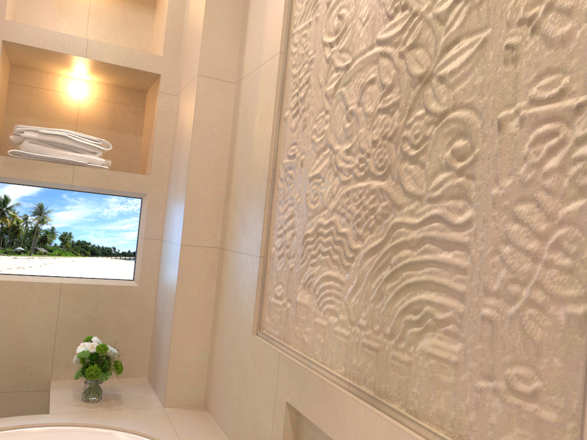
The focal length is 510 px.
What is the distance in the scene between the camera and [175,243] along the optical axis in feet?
6.44

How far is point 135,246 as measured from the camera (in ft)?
7.21

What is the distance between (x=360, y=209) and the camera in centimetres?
112

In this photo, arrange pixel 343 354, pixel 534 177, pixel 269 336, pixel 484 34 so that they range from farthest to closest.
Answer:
pixel 269 336, pixel 343 354, pixel 484 34, pixel 534 177

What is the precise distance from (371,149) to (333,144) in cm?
18

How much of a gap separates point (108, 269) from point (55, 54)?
2.98 ft

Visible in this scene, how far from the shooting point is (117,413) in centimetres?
176

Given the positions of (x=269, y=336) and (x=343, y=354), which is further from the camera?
(x=269, y=336)

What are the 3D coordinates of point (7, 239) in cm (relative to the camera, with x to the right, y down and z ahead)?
(-112, 8, 199)

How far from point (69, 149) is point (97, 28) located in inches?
27.9

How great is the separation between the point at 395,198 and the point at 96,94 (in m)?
1.93

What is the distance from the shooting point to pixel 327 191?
127 cm

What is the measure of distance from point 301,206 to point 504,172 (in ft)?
2.28

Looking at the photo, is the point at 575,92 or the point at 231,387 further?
the point at 231,387

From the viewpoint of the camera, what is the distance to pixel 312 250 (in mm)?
1311

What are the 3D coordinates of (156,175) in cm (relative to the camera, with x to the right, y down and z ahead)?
(-59, -19, 221)

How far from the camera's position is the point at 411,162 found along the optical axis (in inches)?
38.8

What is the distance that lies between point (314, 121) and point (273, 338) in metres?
0.62

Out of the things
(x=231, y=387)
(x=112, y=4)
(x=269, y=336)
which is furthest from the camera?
(x=112, y=4)

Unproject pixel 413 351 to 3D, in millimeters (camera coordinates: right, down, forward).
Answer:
(216, 238, 918)

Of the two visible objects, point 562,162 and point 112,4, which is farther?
point 112,4

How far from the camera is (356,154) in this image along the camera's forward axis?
117cm

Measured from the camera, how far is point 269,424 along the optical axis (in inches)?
54.4
